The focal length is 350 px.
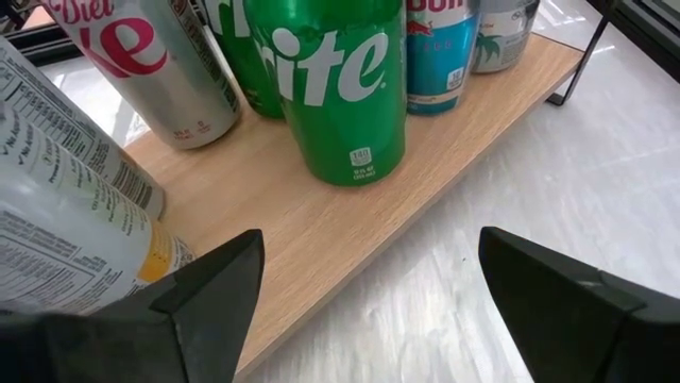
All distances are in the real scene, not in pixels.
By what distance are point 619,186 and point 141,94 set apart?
0.314m

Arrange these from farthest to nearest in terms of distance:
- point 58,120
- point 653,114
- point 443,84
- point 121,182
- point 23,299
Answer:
point 653,114 > point 443,84 > point 121,182 > point 58,120 > point 23,299

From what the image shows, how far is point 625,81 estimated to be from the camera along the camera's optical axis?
0.283 m

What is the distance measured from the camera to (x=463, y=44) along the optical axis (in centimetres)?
18.6

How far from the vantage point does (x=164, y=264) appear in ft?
0.523

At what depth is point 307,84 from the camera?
0.137 meters

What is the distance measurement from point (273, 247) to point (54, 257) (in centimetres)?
10.0

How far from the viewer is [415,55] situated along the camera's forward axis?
18.9 cm

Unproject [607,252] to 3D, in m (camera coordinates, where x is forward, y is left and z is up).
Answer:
(0.213, -0.168, -0.038)

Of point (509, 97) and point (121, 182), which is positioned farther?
point (509, 97)

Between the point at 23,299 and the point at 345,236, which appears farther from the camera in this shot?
the point at 345,236

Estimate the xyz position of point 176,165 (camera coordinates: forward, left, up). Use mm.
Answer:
(243, 115, 19)

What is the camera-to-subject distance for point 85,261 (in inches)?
4.87

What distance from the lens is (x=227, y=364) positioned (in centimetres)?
7.9

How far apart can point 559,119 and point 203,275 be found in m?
0.297

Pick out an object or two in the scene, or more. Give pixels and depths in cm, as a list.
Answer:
- green Sprite can (340, 86): 13.7 cm
- board (351, 230): 19.3 cm
- Diet Coke can (149, 69): 18.4 cm
- blue can (441, 53): 18.6 cm

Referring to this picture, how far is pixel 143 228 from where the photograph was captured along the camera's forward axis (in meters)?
0.150

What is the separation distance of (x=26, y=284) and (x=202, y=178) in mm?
126
